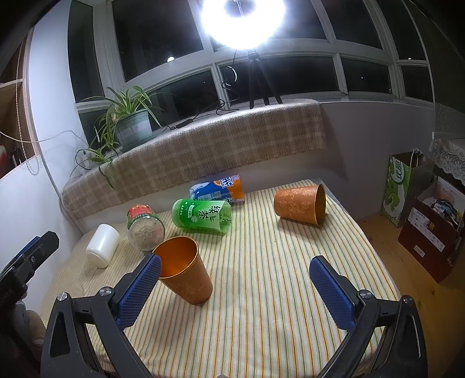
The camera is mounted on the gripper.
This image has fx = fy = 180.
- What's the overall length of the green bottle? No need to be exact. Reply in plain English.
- Estimated 13 cm.
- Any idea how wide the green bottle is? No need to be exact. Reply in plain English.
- I'd estimate 6 cm.
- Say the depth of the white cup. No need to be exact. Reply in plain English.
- Around 34 cm.
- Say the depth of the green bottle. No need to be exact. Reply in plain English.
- Its depth is about 35 cm.
